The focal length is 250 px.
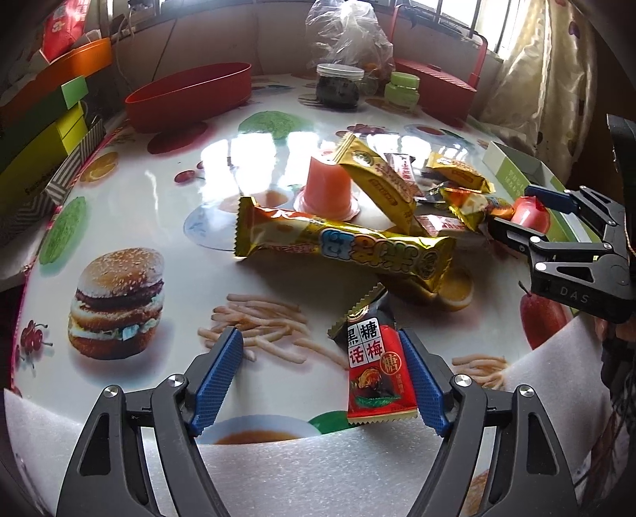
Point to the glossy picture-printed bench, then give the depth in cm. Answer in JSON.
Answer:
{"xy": [131, 191], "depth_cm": 18.0}

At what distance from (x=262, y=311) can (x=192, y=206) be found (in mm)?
106

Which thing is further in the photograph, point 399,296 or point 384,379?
point 399,296

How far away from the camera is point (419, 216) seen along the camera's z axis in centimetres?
16.0

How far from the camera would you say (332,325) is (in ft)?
0.42

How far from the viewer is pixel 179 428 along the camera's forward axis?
50mm

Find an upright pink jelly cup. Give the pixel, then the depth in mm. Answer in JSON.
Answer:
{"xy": [328, 187], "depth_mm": 151}

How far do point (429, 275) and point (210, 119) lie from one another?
32.0 cm

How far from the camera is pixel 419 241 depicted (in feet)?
0.43

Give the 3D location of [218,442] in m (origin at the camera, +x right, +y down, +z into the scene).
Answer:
(-0.048, 0.086, 0.090)

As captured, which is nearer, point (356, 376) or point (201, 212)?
point (356, 376)

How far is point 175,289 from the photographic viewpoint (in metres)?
0.13

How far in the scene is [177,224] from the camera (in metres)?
0.16

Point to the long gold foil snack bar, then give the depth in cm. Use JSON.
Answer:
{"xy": [346, 248], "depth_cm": 13.0}

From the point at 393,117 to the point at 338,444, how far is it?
38.7cm

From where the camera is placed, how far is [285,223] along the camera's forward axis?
0.13 metres

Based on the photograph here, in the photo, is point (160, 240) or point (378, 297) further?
point (160, 240)

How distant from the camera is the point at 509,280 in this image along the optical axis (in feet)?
0.51

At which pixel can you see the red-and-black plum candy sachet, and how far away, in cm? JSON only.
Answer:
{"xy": [376, 364], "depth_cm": 10.0}

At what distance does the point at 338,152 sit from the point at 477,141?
0.35 metres

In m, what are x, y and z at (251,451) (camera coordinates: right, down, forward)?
(-0.030, 0.086, 0.088)

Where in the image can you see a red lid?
[527,212]
